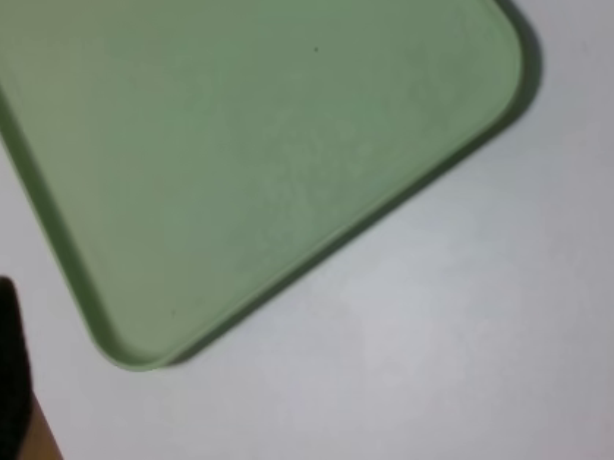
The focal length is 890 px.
| the green tray near [229, 38] side relative to gripper (left/right) | left |
| the green tray near [229, 38] approach depth from the fingertips | 341 mm |
